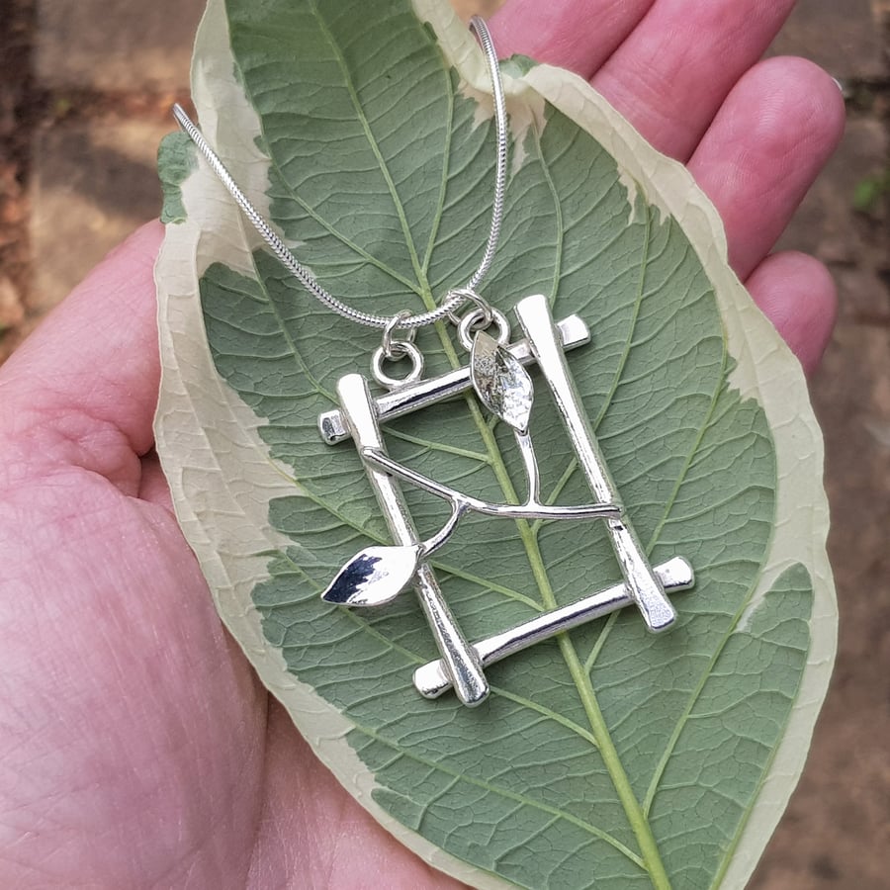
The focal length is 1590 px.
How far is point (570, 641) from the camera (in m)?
0.16
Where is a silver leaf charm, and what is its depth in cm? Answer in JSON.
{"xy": [500, 382], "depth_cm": 16.0}
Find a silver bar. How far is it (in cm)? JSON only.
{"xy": [593, 460], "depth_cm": 15.9}
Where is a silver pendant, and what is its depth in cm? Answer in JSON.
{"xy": [413, 550], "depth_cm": 15.5}
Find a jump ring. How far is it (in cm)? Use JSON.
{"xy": [397, 355], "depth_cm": 16.7}
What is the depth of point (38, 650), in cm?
15.6
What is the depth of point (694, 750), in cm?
15.8
